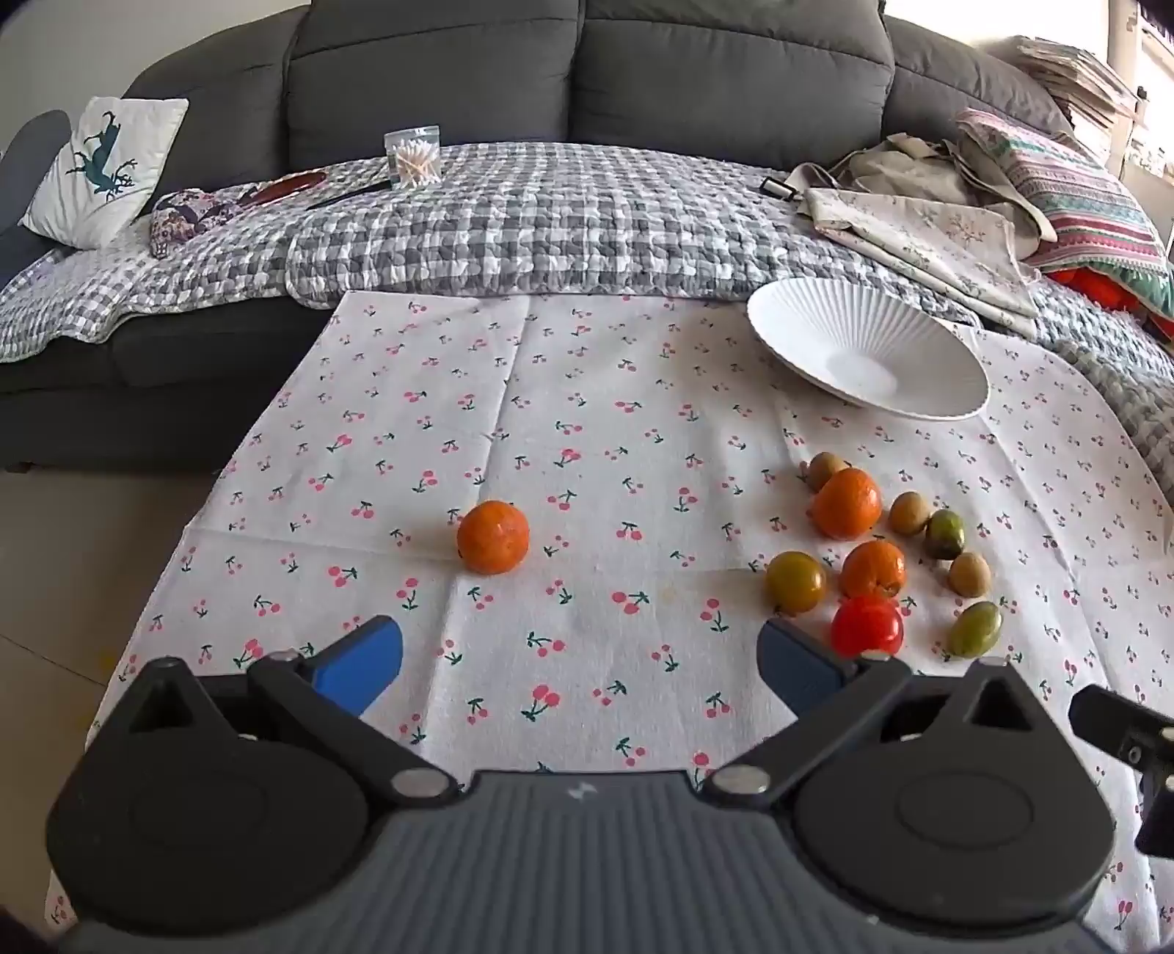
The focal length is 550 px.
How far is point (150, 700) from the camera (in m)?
0.064
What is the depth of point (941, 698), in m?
0.073
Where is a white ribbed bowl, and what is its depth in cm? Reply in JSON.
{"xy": [858, 343], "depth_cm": 43.7}
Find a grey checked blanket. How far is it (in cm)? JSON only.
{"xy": [519, 216], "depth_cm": 48.9}
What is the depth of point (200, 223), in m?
0.621
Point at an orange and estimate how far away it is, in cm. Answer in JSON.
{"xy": [495, 531], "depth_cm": 26.5}
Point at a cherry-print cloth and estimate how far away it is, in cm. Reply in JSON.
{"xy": [650, 439], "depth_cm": 35.5}
